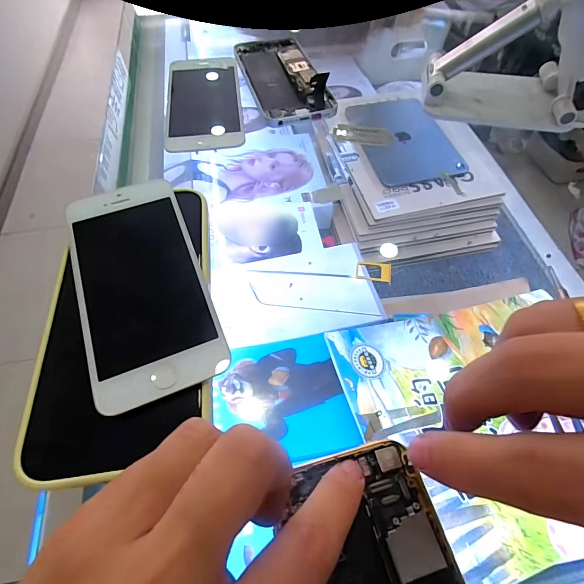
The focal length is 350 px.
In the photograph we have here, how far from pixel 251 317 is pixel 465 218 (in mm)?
363

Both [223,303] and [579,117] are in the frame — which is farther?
[223,303]

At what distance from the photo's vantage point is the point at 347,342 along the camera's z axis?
11.57 inches

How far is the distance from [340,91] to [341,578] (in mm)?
770

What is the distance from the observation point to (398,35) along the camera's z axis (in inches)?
28.34

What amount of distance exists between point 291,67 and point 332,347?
236 millimetres

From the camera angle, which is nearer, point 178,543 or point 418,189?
point 178,543

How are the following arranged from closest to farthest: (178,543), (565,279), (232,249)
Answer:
(178,543), (232,249), (565,279)

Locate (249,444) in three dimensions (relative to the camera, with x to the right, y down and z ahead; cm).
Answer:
(-1.2, 4.3, 9.8)

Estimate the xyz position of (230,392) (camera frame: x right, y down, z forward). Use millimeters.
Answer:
(-50, 82, 285)

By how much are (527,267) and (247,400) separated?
1.568 ft

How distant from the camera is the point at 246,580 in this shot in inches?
3.66

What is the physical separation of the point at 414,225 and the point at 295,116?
28.8 cm

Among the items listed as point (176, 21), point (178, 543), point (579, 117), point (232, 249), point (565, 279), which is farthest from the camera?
point (176, 21)

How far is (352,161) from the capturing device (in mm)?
525

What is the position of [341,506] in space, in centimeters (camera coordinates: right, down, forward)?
(1.6, 7.0, 11.4)

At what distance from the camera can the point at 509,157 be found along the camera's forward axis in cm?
165.7

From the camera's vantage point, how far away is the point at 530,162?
5.286ft

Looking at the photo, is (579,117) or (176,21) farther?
(176,21)

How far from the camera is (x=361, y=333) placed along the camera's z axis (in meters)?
0.304

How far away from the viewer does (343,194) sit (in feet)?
1.714

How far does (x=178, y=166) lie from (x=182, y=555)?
0.570m

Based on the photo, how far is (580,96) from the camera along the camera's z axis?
4.673ft
